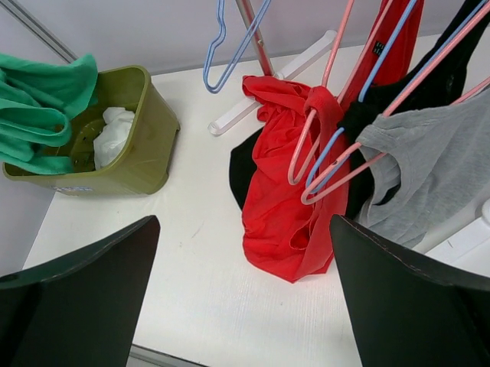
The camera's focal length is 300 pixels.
Poking the black garment at pixel (452, 79) so it moves away from the image's vertical centre line: right or left side?
a) right
b) left
b
Pulling the grey garment at pixel (436, 147) toward the side edge of the photo it's farthest from: right or left?
a) right
b) left
b
